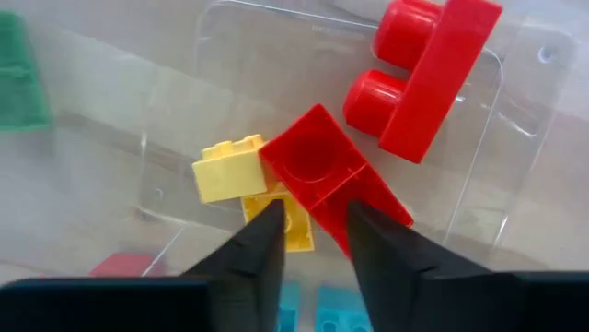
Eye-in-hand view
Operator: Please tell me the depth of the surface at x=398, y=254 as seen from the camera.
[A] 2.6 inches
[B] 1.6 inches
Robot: [A] 2.6 inches
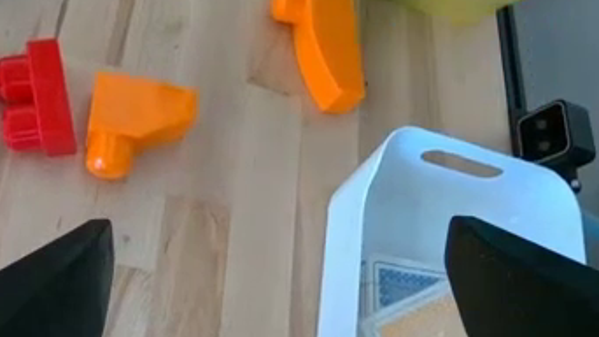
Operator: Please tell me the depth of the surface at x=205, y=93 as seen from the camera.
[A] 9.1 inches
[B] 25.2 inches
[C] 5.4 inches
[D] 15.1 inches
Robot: [D] 15.1 inches
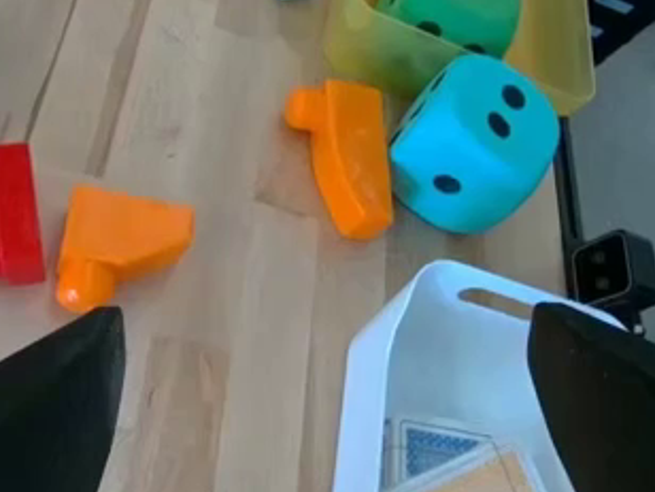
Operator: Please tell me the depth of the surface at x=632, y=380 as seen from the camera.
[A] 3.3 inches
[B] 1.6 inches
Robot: [A] 3.3 inches
